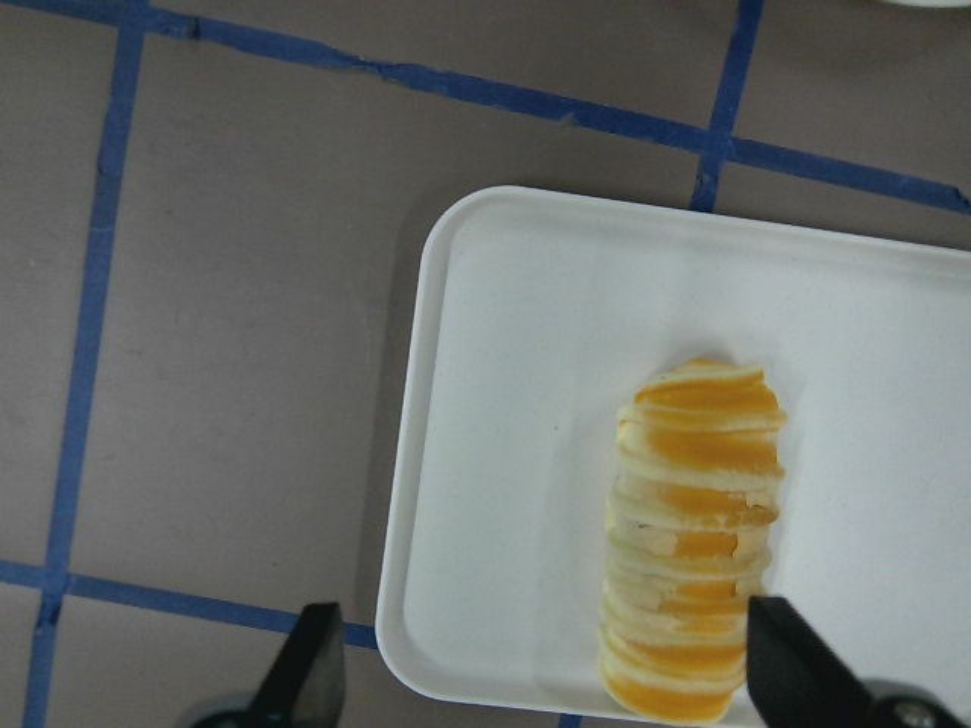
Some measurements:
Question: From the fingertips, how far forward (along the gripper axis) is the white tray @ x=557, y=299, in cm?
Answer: Roughly 14.1 cm.

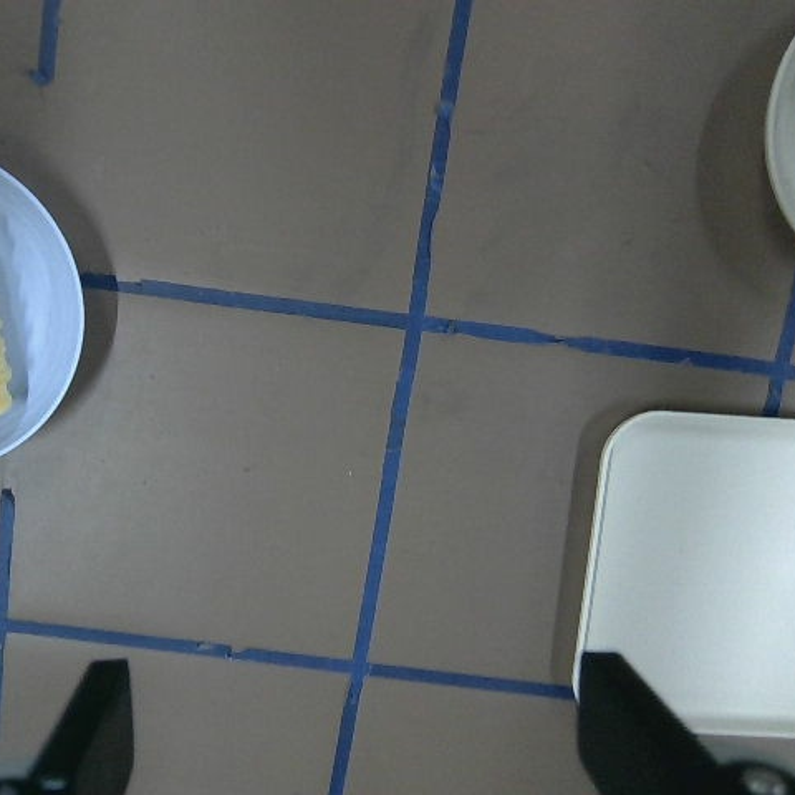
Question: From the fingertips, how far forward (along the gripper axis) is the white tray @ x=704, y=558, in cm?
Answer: Roughly 34.3 cm.

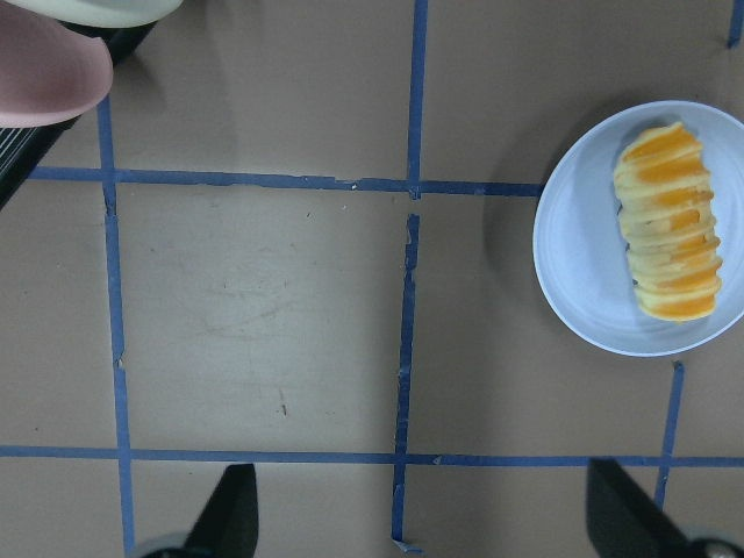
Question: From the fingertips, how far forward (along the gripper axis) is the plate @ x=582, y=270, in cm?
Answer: Roughly 29.2 cm.

